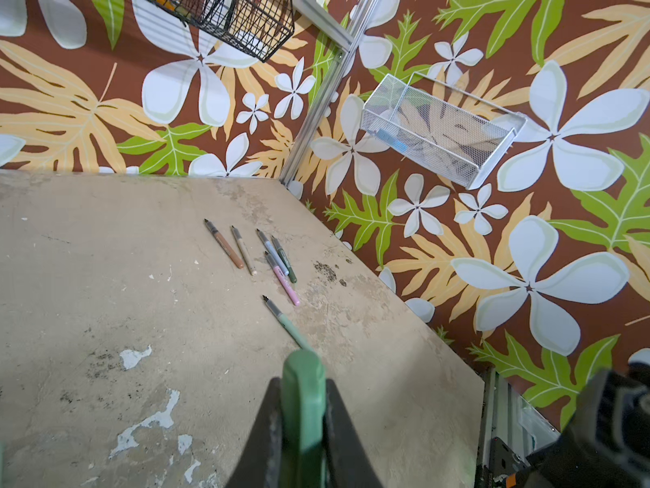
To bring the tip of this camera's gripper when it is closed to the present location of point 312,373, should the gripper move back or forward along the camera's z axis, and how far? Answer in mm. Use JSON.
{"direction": "back", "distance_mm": 19}

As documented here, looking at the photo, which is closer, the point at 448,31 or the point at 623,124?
the point at 623,124

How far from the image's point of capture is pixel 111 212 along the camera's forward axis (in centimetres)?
39.4

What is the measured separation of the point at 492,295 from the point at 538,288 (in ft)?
0.26

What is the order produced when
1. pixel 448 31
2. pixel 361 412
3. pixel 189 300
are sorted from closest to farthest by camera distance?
pixel 189 300 → pixel 361 412 → pixel 448 31

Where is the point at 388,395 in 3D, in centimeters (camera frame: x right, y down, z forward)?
(9.5, 21.9, 43.5)

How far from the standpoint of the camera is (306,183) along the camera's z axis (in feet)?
2.88

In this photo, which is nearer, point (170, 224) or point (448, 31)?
point (170, 224)

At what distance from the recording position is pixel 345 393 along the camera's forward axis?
1.282 ft

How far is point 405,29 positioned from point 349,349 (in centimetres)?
68.3

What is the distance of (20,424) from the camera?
0.20 metres

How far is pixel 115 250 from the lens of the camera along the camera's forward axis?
350mm

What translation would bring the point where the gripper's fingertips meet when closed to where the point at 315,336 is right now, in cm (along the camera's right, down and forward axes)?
(-0.8, 8.8, 34.5)

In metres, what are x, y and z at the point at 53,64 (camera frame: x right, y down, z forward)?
(-0.376, -0.232, 0.341)

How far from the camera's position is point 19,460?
184 mm

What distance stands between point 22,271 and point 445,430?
0.60 metres

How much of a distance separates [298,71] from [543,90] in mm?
507

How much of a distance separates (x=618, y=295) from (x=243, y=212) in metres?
0.72

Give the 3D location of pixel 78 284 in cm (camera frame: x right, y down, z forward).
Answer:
(-28.7, 4.4, 29.3)

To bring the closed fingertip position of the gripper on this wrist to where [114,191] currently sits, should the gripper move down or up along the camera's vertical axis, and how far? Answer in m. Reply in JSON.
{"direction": "up", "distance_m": 0.132}

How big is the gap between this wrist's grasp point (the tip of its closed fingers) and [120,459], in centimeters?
23.5

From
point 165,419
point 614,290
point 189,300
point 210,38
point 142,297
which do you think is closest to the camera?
point 165,419

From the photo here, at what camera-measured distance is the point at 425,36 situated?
0.64m

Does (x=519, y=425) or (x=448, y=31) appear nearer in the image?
(x=519, y=425)

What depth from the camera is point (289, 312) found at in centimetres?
44.5

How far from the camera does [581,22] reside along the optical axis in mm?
509

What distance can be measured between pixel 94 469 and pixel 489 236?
2.330ft
